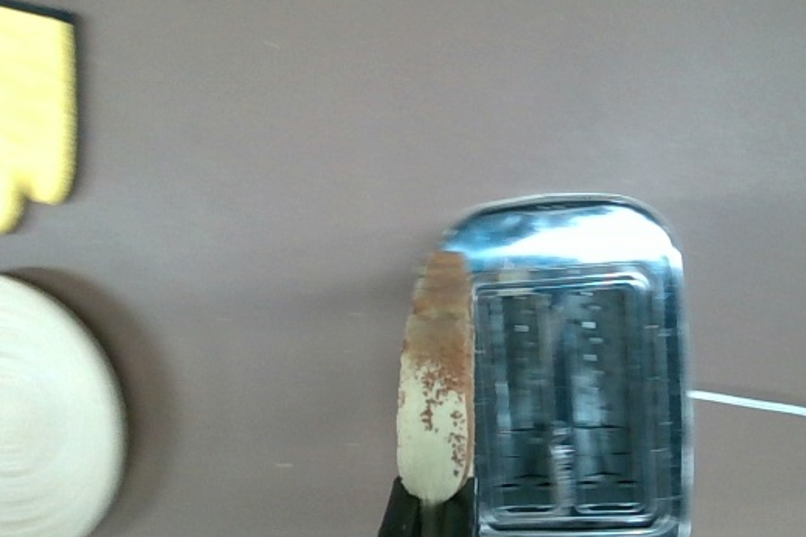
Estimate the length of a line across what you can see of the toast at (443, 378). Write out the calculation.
Physical size: about 1.9 cm
Edges: (400, 378), (472, 378)
Apparent size = 472 - 400 = 72 px
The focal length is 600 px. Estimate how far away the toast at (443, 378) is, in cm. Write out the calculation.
Depth = focal length * physical size / apparent size = 600 * 1.9 / 72 = 15.8 cm
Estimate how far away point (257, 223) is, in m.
0.570
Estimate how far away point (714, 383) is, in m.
0.528
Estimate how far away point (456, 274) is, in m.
0.203
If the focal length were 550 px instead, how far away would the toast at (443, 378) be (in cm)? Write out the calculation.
Depth = focal length * physical size / apparent size = 550 * 1.9 / 72 = 14.5 cm
